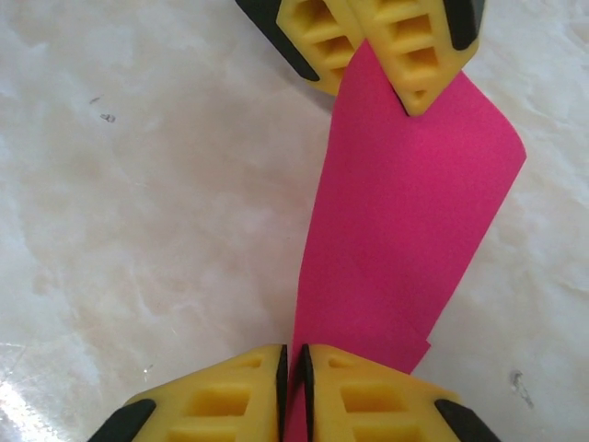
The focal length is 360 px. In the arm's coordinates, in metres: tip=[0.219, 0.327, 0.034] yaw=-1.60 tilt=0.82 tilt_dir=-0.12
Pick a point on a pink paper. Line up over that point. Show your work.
Pink paper: at (411, 192)
Going straight down, the gripper lands at: (297, 361)
Gap right in the picture ~ 0.037 m
Gap up in the picture ~ 0.050 m
Picture right, in the arm's axes = (cos(yaw), sin(yaw)) = (cos(-1.60), sin(-1.60)) = (-0.029, -1.000)
Picture up, in the arm's axes = (-sin(yaw), cos(yaw)) = (1.000, -0.029)
Move = gap right * picture right + gap up * picture up = 0.037 * (-0.029, -1.000) + 0.050 * (1.000, -0.029) = (0.049, -0.038) m
Goal = tip + move = (0.219, 0.327) + (0.049, -0.038) = (0.268, 0.289) m
Distance to move = sqrt(0.049**2 + (-0.038)**2) = 0.062 m
Lined up before the move (within 0.02 m)? 0.062 >= 0.02, so no
